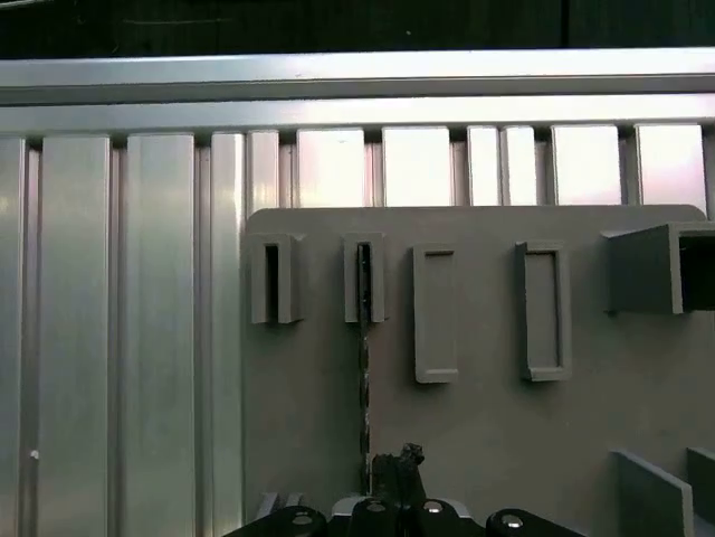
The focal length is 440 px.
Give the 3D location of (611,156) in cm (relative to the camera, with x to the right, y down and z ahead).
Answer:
(11.9, -5.5, 20.4)

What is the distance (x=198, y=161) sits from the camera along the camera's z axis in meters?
0.203

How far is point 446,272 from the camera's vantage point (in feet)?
0.614

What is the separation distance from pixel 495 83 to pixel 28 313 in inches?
9.39

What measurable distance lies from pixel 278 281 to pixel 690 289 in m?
0.176

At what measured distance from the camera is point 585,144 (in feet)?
0.670

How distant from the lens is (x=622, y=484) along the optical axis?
0.187m

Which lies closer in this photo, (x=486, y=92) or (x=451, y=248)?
(x=451, y=248)

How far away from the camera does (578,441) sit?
0.194m

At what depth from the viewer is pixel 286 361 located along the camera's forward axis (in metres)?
0.194

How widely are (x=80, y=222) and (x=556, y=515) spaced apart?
9.85 inches

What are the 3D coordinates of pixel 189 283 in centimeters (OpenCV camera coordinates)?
(-7.5, 0.4, 19.9)

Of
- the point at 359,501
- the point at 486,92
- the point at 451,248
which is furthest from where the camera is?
the point at 486,92

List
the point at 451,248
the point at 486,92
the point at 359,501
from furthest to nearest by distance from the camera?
the point at 486,92, the point at 451,248, the point at 359,501

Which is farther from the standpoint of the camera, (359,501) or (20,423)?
(20,423)

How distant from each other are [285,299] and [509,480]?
0.417ft

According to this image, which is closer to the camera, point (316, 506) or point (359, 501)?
point (359, 501)

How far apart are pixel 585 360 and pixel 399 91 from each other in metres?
0.148

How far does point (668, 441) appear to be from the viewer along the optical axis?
0.195m

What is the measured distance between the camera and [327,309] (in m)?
0.195

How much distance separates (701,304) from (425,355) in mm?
119

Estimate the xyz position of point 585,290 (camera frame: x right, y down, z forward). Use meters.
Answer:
(0.103, 0.007, 0.196)

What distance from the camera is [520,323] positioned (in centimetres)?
19.4
